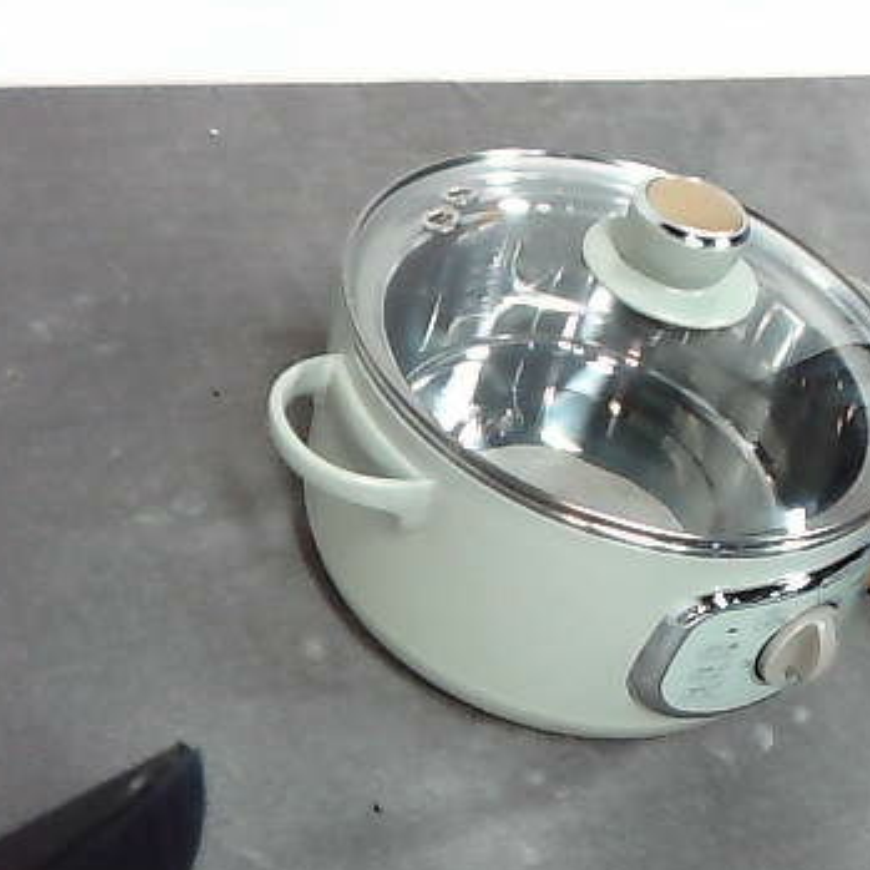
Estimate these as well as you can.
Q: How far is it, along the gripper's heading, from the fingertips to the knob at (801, 651)? In centimeters, please.
A: 26.8
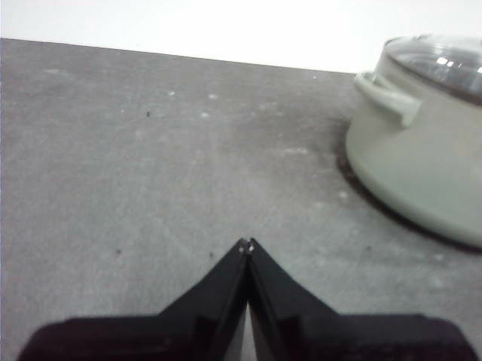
Q: How far is it, along the gripper's heading, from the fingertips to the pot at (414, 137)? In centimeters, please.
A: 18.2
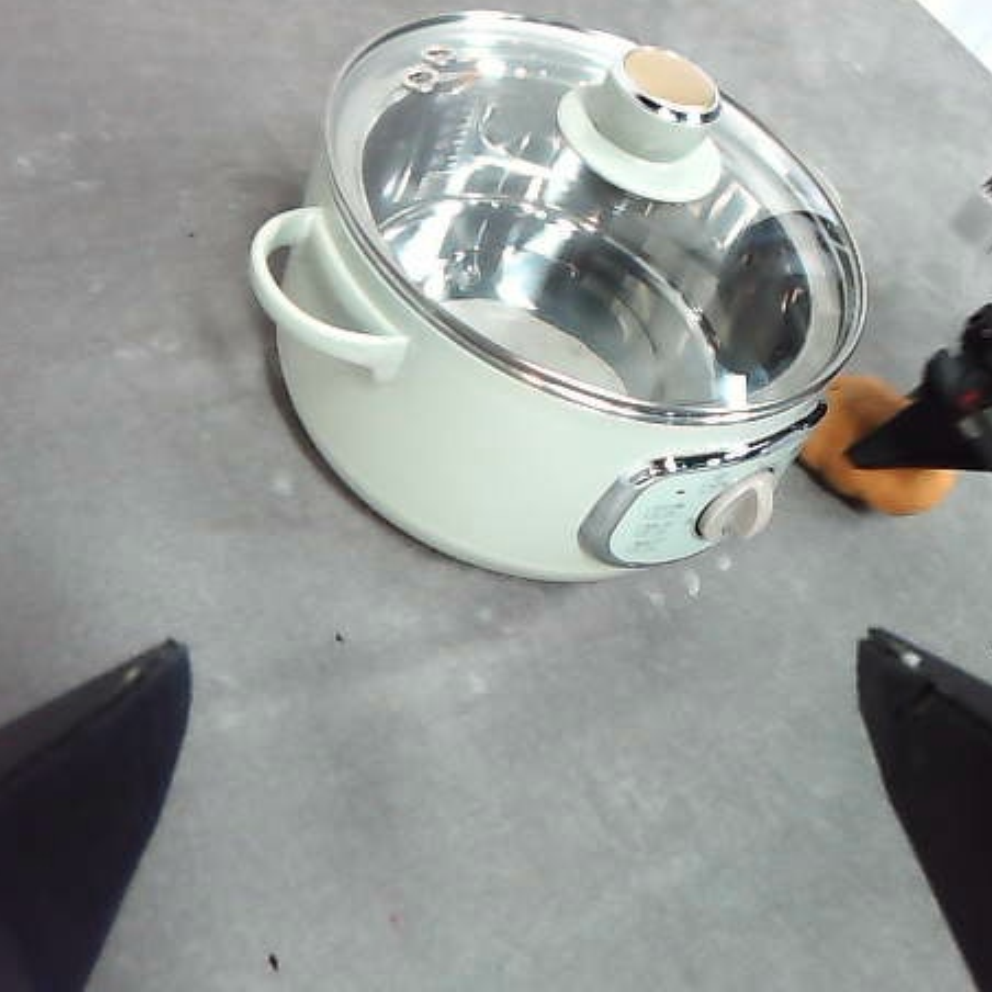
Q: How far is it, along the gripper's heading, from the fingertips to the lid? In centimeters, please.
A: 41.1
